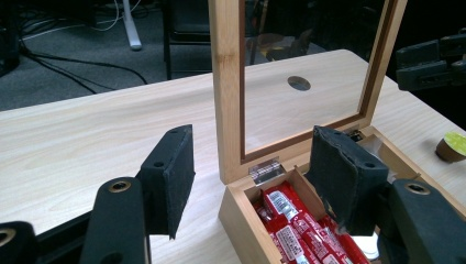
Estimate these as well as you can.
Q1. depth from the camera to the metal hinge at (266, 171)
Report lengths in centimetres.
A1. 24.9 cm.

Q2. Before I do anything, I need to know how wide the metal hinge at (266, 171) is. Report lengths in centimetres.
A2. 1.8 cm.

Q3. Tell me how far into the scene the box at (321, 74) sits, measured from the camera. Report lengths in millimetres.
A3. 252 mm.

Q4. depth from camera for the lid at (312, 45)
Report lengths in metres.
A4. 0.227 m.

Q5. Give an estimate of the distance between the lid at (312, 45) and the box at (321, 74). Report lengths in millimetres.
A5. 37 mm.

